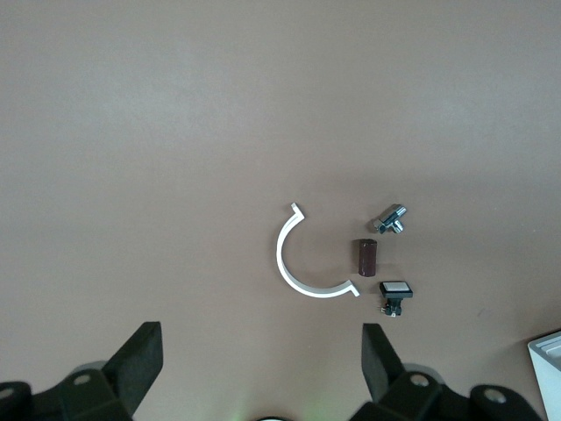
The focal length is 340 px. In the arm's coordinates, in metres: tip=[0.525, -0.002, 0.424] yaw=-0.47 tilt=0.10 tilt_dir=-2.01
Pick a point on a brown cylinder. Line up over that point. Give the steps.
Brown cylinder: pixel (369, 246)
Spot straight below the gripper: (276, 205)
Error right in the image ≈ 0.156 m
Error up in the image ≈ -0.071 m
Image right, in the arm's axes = (cos(yaw), sin(yaw)) = (cos(-0.47), sin(-0.47)) = (0.892, -0.453)
Image up, in the arm's axes = (-sin(yaw), cos(yaw)) = (0.453, 0.892)
Move = error right * image right + error up * image up = 0.156 * (0.892, -0.453) + (-0.071) * (0.453, 0.892) = (0.107, -0.134) m
Target = tip + move = (0.525, -0.002) + (0.107, -0.134) = (0.632, -0.136) m
Distance to move = sqrt(0.107^2 + (-0.134)^2) = 0.171 m
Already lined up (within 0.02 m)? 0.171 >= 0.02, so no
